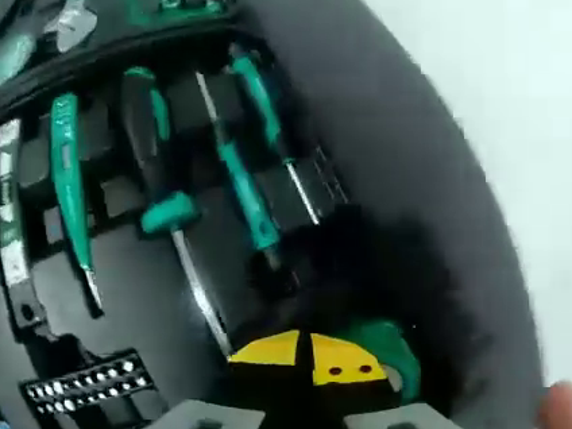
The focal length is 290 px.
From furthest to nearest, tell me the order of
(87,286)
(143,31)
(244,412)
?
(143,31), (87,286), (244,412)

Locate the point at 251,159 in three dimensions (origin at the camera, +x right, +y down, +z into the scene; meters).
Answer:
(-0.018, -0.029, 0.149)

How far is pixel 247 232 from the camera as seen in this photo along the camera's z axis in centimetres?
13.7

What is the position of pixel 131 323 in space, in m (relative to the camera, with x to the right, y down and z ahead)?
(-0.070, 0.049, 0.108)

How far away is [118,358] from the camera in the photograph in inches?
3.96

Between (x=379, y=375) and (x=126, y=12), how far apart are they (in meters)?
0.262

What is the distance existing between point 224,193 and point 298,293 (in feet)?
0.199

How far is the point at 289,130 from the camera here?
15.8 centimetres

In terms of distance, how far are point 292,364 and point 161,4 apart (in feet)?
0.800

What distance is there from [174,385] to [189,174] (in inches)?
3.98

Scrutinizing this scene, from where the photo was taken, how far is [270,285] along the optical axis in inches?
5.20

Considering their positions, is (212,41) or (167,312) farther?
(212,41)

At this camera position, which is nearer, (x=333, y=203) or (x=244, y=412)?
(x=244, y=412)

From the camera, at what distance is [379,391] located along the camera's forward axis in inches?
2.76

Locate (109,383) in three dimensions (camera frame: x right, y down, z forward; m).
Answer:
(-0.083, 0.078, 0.095)

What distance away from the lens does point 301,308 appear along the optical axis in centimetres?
13.3

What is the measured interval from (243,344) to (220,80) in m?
0.147

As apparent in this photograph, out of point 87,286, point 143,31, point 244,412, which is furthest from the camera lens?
point 143,31

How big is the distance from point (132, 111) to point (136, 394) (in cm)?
14.3

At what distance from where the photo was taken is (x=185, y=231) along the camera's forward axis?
12.8 centimetres

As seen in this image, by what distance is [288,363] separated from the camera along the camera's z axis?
0.273 feet

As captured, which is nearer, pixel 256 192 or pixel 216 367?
pixel 216 367

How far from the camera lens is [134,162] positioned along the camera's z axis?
0.128 m
